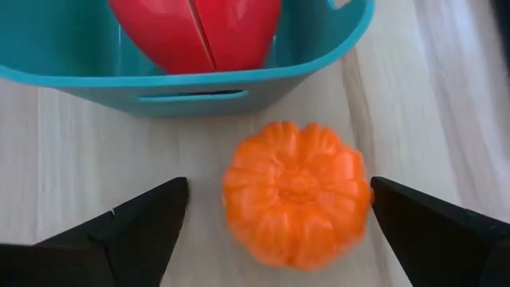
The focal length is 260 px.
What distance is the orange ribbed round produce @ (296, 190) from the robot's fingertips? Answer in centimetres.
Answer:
2.1 centimetres
